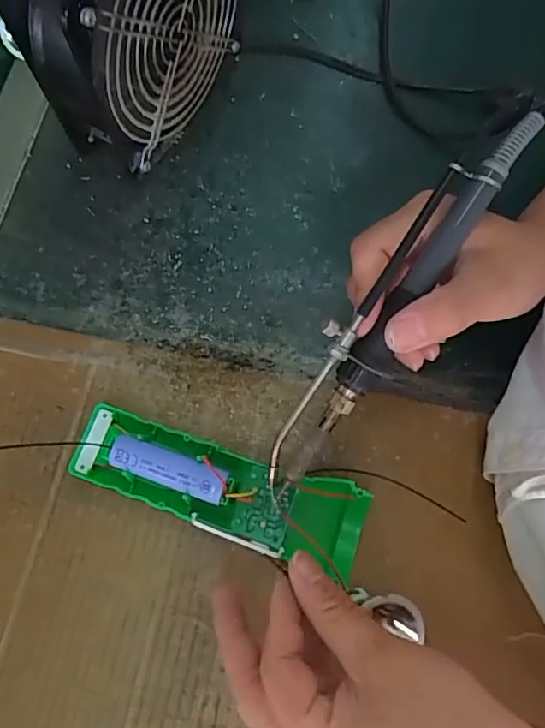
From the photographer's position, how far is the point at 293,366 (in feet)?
1.11

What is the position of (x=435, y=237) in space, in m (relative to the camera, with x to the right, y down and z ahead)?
(0.073, -0.057, 0.242)

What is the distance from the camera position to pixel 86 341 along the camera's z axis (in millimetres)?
330

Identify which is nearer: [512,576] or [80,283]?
[512,576]

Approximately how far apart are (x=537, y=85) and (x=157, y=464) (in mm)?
623

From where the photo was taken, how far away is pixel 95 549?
0.30 m

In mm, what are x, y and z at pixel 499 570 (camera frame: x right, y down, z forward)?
(120, 109, 306)

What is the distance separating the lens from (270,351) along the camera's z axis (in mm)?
340

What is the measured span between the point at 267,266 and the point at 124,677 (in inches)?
9.64

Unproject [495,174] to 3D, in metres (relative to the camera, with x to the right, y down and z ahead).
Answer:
(0.097, -0.083, 0.234)

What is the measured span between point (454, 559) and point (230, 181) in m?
0.27

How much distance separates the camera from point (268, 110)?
37.6 centimetres

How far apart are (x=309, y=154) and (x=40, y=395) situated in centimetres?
24.1

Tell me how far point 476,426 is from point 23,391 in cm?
26.9

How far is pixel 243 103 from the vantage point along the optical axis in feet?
1.23

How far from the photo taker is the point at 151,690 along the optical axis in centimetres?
28.9

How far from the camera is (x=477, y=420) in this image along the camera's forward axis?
12.81 inches

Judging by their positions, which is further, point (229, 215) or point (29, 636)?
point (229, 215)

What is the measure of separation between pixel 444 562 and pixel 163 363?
19.3 centimetres

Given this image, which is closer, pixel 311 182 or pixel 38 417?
pixel 38 417

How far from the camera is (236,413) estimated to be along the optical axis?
0.33m

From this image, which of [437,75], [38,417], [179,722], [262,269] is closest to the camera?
[179,722]

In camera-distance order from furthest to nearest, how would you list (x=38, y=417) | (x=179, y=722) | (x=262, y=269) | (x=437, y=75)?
(x=437, y=75)
(x=262, y=269)
(x=38, y=417)
(x=179, y=722)
